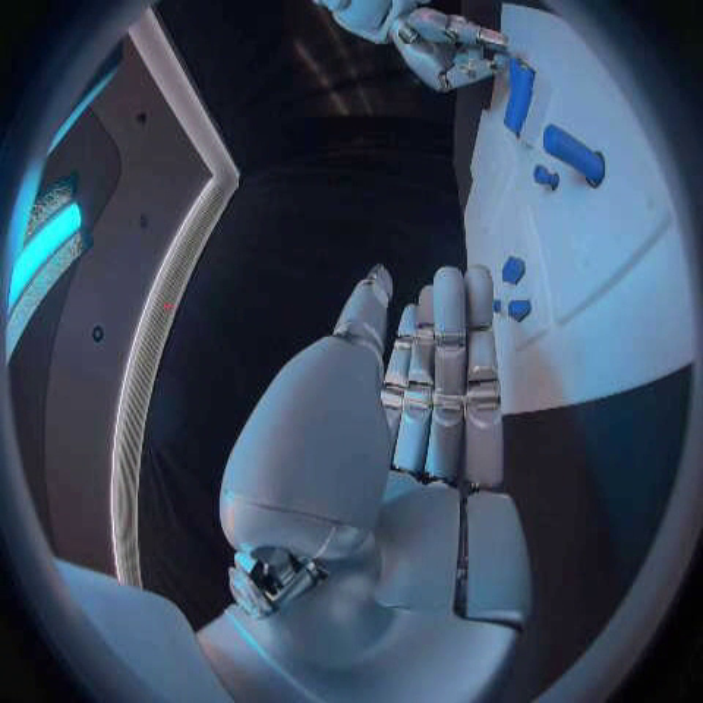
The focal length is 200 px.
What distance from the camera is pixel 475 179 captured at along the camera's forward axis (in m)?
0.275

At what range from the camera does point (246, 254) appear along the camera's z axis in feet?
3.619

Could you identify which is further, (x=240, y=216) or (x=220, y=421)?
(x=240, y=216)

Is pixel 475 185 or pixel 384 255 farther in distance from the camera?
pixel 384 255

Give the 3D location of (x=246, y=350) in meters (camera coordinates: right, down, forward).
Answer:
(-0.523, -0.002, 0.904)

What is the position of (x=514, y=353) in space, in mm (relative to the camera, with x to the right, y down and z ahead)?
(160, 2, 158)

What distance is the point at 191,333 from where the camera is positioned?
3.675 ft

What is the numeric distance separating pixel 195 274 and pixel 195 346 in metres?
0.609

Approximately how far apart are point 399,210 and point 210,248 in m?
1.501

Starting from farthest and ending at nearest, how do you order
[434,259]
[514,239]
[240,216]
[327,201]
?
[240,216] > [327,201] > [434,259] > [514,239]

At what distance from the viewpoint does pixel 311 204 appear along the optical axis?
102.6 centimetres

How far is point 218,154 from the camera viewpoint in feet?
4.120

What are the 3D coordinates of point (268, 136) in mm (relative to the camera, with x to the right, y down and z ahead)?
(-670, -1377, 1156)

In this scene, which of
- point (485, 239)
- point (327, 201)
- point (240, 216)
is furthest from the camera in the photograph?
point (240, 216)

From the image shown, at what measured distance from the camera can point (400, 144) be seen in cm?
95.4

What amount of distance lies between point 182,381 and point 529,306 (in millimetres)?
1588

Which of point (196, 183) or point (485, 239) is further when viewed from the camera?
point (196, 183)

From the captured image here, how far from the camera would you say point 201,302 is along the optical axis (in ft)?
3.807

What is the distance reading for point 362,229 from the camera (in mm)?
863

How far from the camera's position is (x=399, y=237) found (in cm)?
79.3

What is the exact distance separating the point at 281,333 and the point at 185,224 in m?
1.429

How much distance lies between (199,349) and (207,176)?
4.340 ft

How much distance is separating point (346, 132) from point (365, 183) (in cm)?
45.7
